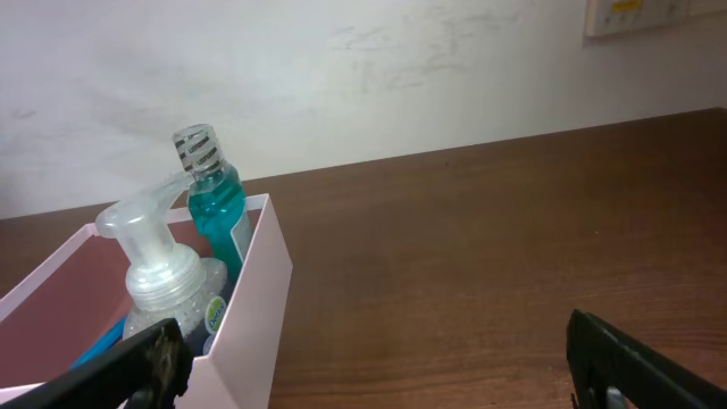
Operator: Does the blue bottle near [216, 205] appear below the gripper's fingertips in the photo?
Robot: no
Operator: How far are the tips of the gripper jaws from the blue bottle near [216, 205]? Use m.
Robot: 0.225 m
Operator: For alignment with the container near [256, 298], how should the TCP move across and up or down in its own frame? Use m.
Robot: left 0.081 m, down 0.113 m
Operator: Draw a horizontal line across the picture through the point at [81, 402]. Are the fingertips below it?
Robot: no
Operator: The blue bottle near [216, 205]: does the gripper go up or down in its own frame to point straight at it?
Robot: down
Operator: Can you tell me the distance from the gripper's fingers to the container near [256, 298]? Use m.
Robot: 0.209 m
